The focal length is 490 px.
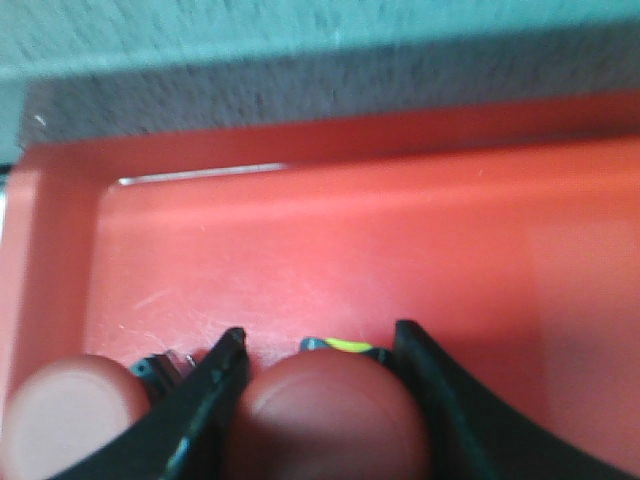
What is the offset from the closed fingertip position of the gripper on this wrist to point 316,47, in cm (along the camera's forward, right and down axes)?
(1.8, -0.3, -8.1)

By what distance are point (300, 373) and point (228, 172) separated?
5.85 inches

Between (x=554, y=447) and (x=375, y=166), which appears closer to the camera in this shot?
(x=554, y=447)

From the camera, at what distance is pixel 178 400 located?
82 mm

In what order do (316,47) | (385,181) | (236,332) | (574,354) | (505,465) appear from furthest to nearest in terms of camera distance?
(385,181), (574,354), (316,47), (236,332), (505,465)

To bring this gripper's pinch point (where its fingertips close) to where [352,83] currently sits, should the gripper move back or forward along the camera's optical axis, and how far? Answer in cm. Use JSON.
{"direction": "forward", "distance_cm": 3.6}

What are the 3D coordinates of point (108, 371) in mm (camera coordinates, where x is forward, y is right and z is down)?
(127, -53, 37)

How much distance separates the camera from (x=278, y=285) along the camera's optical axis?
0.209 meters

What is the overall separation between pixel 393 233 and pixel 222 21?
0.110 m

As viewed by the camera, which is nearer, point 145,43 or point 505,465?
point 505,465

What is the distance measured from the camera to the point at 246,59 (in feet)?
0.452

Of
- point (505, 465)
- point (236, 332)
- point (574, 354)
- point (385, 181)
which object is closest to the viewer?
point (505, 465)

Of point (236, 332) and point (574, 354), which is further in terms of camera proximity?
point (574, 354)

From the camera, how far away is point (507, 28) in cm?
13.7

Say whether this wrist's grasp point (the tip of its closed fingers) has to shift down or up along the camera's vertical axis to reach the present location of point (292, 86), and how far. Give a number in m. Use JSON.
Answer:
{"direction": "up", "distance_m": 0.076}

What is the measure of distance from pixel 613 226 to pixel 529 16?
107 millimetres

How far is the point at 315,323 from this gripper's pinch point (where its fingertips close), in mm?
86

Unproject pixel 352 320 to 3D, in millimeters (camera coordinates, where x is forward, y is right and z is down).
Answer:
(200, 15, 37)

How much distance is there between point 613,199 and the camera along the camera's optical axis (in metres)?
0.204

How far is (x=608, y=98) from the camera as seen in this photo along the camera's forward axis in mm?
177

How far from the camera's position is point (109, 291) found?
217 mm

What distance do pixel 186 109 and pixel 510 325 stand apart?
0.144 metres

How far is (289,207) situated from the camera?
0.717 feet

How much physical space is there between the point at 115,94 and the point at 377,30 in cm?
8.1

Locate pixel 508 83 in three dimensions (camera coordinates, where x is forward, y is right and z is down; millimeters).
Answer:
(159, 62, -47)

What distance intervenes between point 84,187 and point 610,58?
210 mm

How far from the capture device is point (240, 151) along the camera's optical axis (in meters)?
0.207
